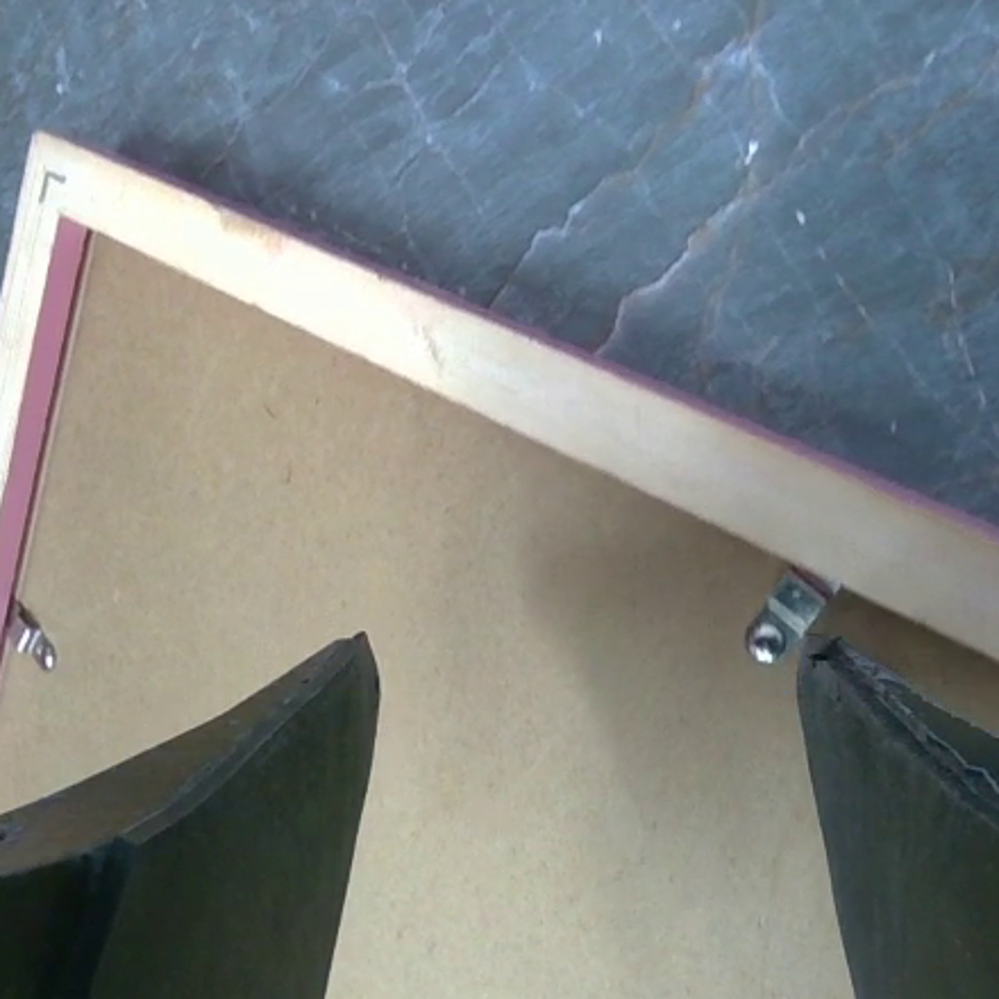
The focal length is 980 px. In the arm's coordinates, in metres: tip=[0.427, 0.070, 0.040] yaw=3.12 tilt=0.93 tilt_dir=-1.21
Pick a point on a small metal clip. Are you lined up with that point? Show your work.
Small metal clip: at (804, 591)
Where the gripper would land if lowered straight down: (659, 635)
Gap right in the picture ≈ 0.027 m
Gap up in the picture ≈ 0.010 m
Picture right, in the arm's axes = (cos(yaw), sin(yaw)) = (cos(3.12), sin(3.12)) = (-1.000, 0.022)
Picture up, in the arm's axes = (-sin(yaw), cos(yaw)) = (-0.022, -1.000)
Move = gap right × picture right + gap up × picture up = 0.027 × (-1.000, 0.022) + 0.010 × (-0.022, -1.000) = (-0.027, -0.009) m
New position = tip + move = (0.427, 0.070) + (-0.027, -0.009) = (0.400, 0.061) m
Distance to move = √((-0.027)² + (-0.009)²) = 0.028 m
Lined up (within 0.02 m)? 0.028 ≥ 0.02, so no
